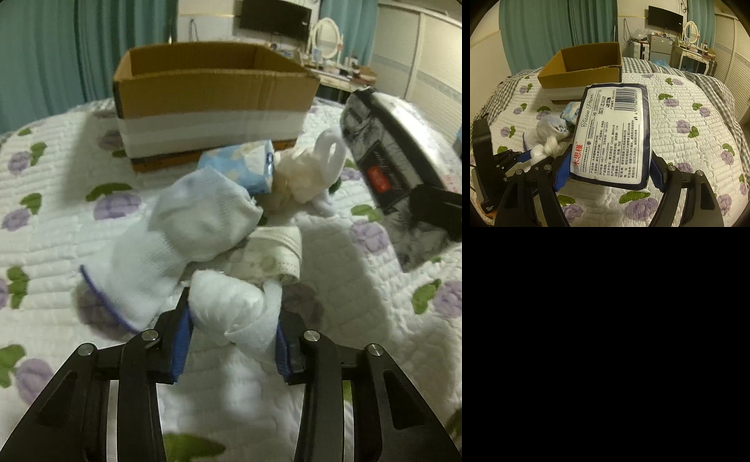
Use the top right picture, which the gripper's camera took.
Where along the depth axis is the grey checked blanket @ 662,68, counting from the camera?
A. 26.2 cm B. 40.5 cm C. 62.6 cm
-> B
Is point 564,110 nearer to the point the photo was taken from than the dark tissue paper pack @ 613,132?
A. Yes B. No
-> B
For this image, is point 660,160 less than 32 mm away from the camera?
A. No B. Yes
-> A
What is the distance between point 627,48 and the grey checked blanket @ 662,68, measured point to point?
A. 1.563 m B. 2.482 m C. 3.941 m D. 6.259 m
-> A
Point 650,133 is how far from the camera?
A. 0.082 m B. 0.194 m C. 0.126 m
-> A
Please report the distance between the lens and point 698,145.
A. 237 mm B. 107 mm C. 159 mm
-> C
